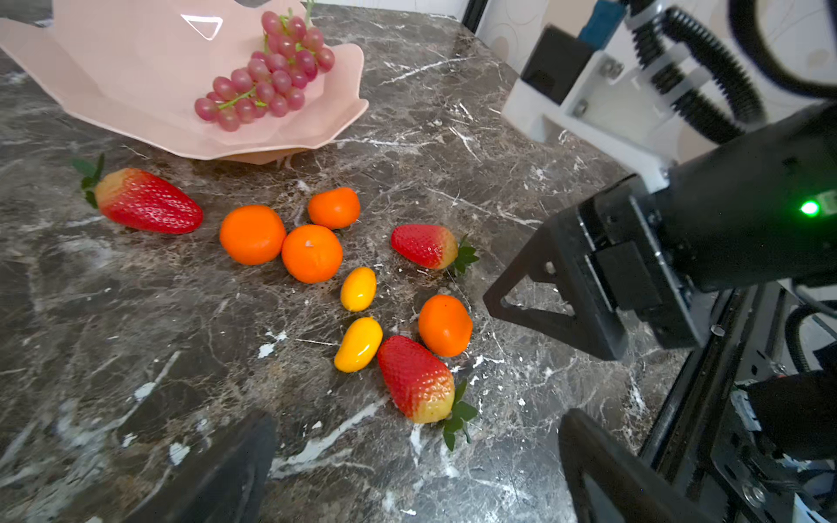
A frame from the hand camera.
What's the physical length of the strawberry at (425, 244)? Reply in plain English.
I'd guess 7.5 cm.
Find the true width of the strawberry at (425, 244). Reply in plain English.
About 3.7 cm, judging by the image.
How far off is the glossy pale pink scalloped bowl at (126, 60) from the strawberry at (425, 244)? Reply in plain English.
approx 30.3 cm
From the camera, how far is the strawberry at (425, 244)? Reply in plain English.
Around 25.2 cm.
